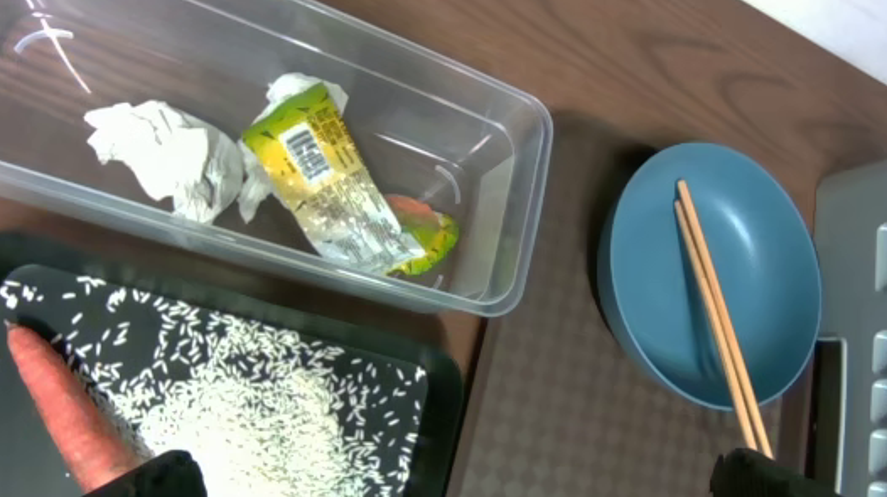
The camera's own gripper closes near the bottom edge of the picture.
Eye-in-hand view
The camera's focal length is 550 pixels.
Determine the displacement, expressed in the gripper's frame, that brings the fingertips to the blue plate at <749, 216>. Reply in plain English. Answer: Measured from the fingertips in the gripper's own frame, the blue plate at <749, 216> lies 24.6 cm to the right, 7.7 cm down and 36.7 cm forward.
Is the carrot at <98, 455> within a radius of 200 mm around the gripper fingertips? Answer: No
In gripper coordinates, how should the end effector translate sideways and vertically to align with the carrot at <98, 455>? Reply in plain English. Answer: The sideways and vertical offset from the gripper's axis to the carrot at <98, 455> is 18.2 cm to the left and 12.8 cm down.
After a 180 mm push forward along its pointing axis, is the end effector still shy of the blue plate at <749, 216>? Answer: Yes
